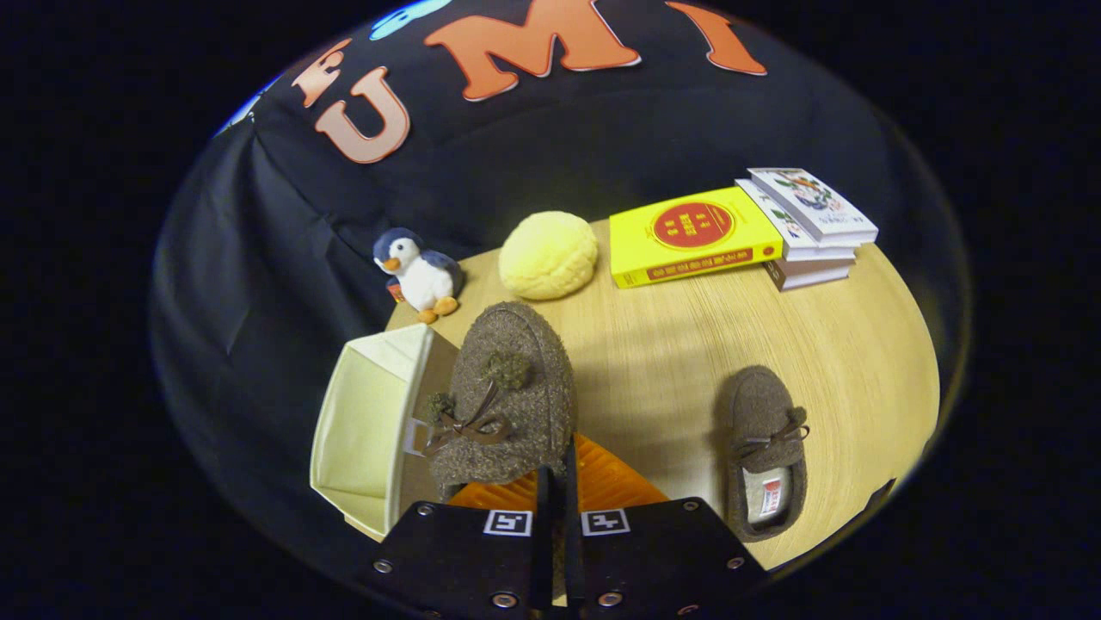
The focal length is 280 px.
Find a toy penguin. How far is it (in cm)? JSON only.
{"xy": [419, 274], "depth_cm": 49.6}
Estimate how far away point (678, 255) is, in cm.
36.0
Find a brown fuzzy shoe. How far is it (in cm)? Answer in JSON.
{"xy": [507, 396], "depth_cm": 13.0}
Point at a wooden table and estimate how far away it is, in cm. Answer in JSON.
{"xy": [671, 344], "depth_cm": 34.0}
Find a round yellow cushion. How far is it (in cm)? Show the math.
Pixel: (548, 255)
Edges: (498, 256), (598, 256)
Size in pixels = 598 - 498 = 100 px
Actual size ≈ 15.2 cm
Distance = focal length × actual size / size in pixels = 280 × 15.2 / 100 = 42.6 cm
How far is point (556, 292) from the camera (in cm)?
42.9
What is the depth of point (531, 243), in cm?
39.3
